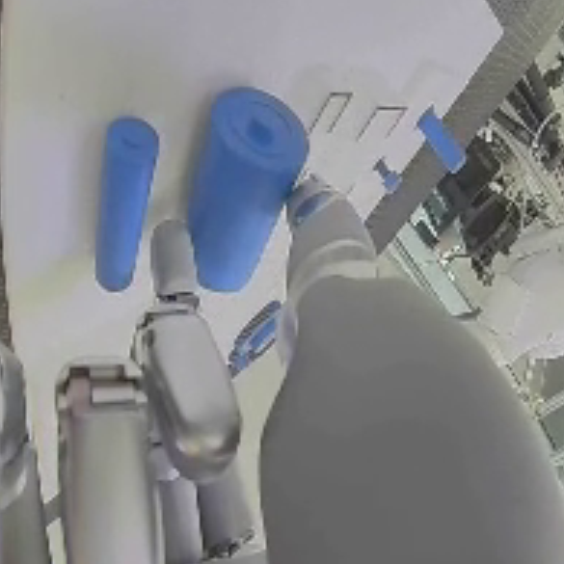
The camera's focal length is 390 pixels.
depth reading for the spot at pixel 1,41:
63 millimetres
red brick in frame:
no
thin blue peg pixel:
128,198
